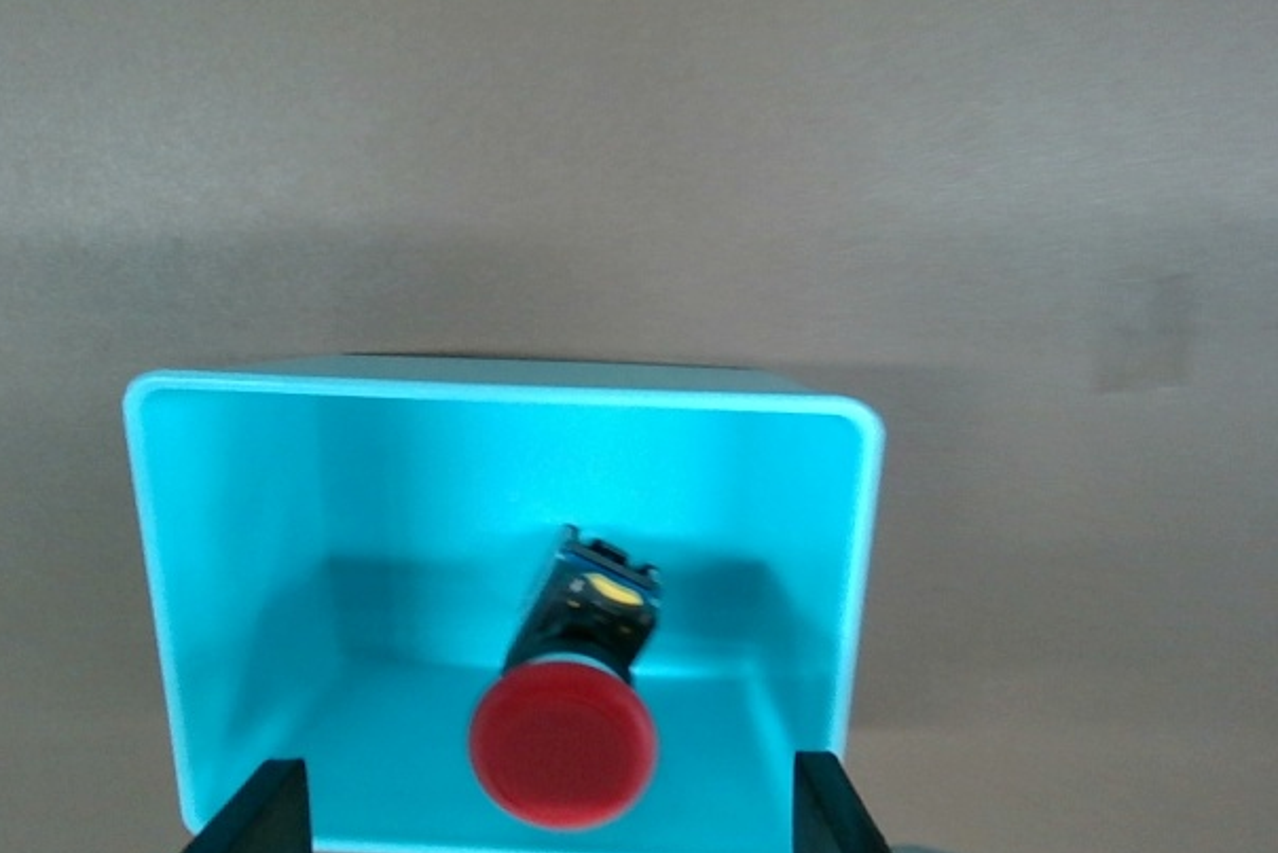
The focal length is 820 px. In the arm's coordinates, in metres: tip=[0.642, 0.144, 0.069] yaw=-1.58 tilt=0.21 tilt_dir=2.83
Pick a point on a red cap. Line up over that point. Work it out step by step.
Red cap: at (561, 731)
Spot straight below the gripper: (557, 769)
Gap right in the picture ≈ 0.002 m
Gap up in the picture ≈ 0.009 m
Picture right, in the arm's axes = (cos(yaw), sin(yaw)) = (cos(-1.58), sin(-1.58)) = (-0.009, -1.000)
Picture up, in the arm's axes = (-sin(yaw), cos(yaw)) = (1.000, -0.009)
Move = gap right × picture right + gap up × picture up = 0.002 × (-0.009, -1.000) + 0.009 × (1.000, -0.009) = (0.009, -0.002) m
Target = tip + move = (0.642, 0.144) + (0.009, -0.002) = (0.651, 0.142) m
Length of the move = √(0.009² + (-0.002)²) = 0.009 m
Lined up before moving (within 0.02 m)? 0.009 < 0.02, so yes
